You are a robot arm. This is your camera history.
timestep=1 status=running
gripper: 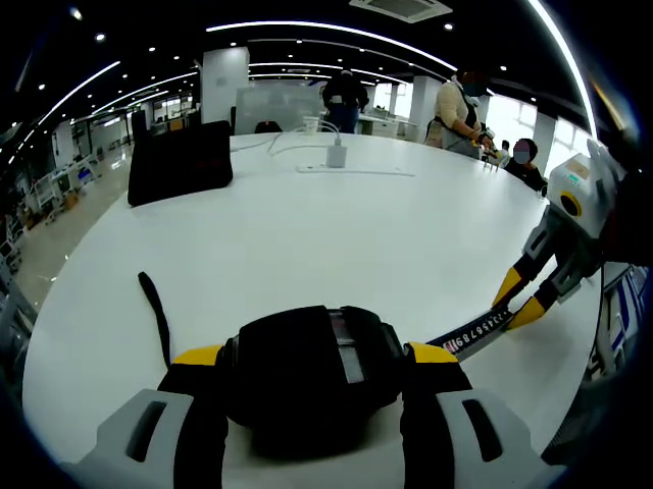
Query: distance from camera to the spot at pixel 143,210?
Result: 298 mm
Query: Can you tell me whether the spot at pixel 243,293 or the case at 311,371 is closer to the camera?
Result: the case at 311,371
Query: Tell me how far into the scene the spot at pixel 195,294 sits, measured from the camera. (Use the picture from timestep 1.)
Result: 177 mm
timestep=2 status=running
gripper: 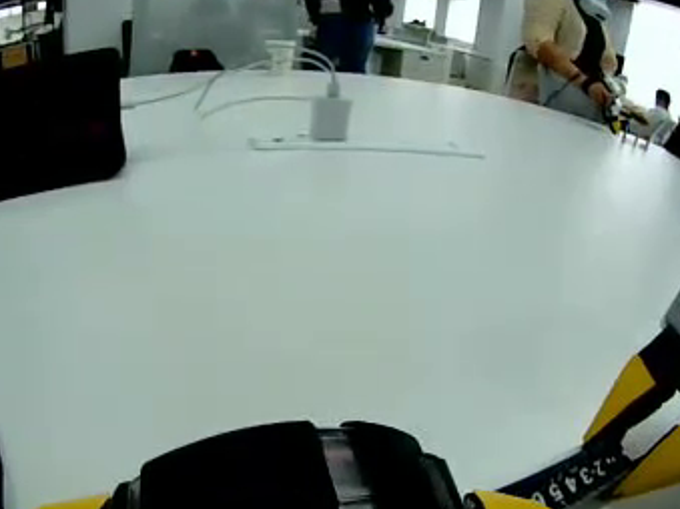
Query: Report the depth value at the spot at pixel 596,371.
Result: 224 mm
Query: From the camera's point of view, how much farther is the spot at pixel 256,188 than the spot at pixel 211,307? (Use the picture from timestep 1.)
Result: 198 mm
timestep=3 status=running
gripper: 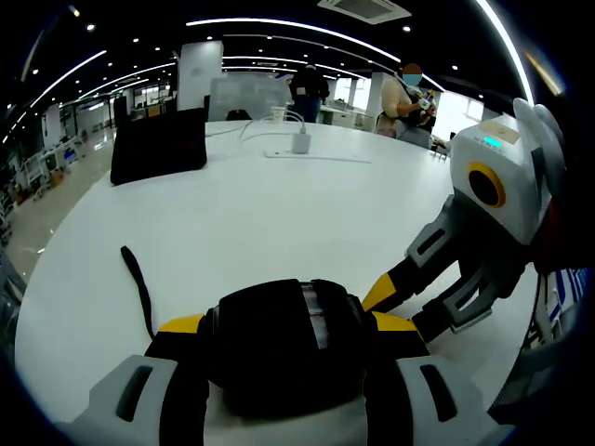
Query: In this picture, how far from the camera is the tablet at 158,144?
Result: 316 mm
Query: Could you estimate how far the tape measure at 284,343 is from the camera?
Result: 66 mm
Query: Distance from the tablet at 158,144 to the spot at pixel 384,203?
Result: 468 mm
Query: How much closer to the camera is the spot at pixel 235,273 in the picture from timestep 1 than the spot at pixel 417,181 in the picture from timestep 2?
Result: 226 mm
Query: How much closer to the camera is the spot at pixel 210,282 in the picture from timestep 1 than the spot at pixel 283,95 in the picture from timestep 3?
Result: 781 mm
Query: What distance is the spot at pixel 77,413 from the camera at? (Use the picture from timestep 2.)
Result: 153 mm
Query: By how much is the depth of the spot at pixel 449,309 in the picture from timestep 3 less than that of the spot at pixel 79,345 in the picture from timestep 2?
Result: 101 mm
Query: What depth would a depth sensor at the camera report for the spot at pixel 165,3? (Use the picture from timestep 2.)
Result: 921 mm
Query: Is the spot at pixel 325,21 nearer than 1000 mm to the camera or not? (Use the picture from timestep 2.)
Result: nope
